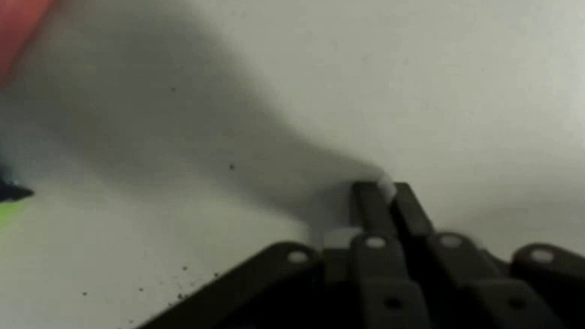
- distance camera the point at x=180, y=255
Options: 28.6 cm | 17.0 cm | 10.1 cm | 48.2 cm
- 17.0 cm
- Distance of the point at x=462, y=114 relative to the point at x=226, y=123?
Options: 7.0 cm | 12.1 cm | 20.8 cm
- 7.0 cm
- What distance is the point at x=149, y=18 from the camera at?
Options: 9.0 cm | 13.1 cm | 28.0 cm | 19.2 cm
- 13.1 cm
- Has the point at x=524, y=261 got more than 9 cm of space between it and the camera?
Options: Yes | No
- Yes
